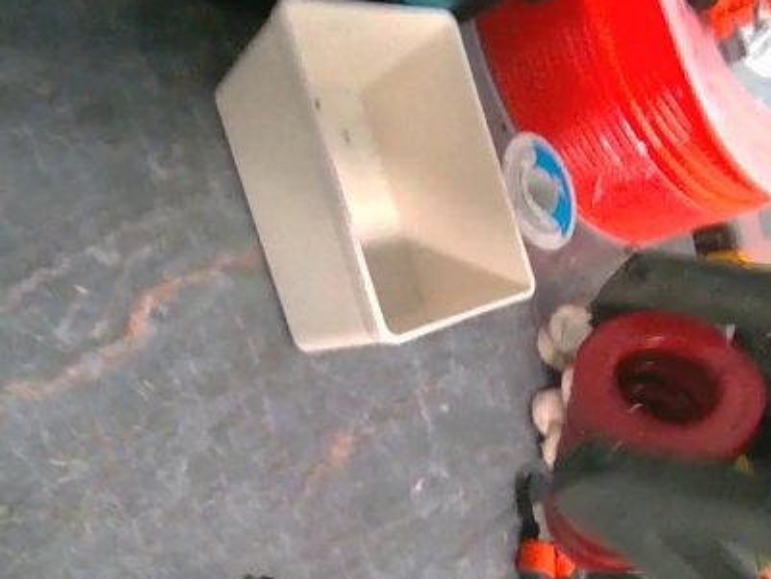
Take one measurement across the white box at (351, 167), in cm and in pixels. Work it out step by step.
Actual span ~ 12.0 cm
Endpoints: (249, 198), (485, 127)
Apparent span = sqrt((485 - 249)**2 + (198 - 127)**2) = 246 px
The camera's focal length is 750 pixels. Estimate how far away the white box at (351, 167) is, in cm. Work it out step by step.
Depth = focal length * actual span / apparent span = 750 * 12.0 / 246 = 36.6 cm
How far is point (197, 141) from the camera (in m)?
0.344
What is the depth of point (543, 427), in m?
0.475
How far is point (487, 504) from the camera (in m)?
0.436
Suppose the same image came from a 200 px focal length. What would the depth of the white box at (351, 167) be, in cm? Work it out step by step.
Depth = focal length * actual span / apparent span = 200 * 12.0 / 246 = 9.8 cm
